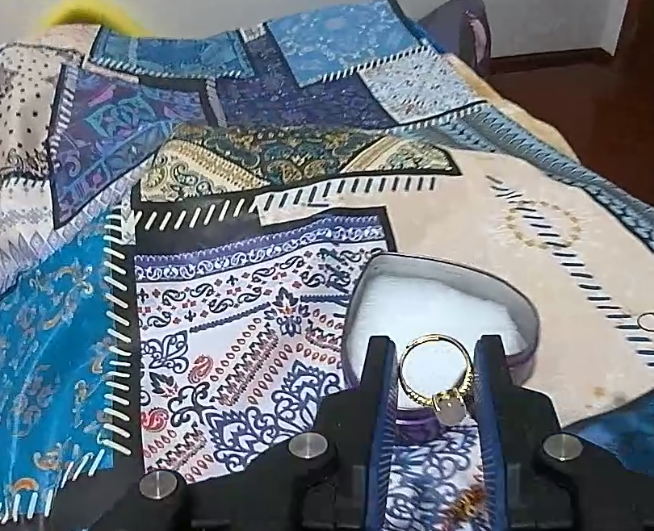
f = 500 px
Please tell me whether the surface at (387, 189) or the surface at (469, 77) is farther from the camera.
surface at (469, 77)
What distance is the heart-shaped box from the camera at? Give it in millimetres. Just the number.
269
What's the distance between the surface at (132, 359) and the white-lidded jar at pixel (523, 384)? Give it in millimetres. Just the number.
White-lidded jar not found
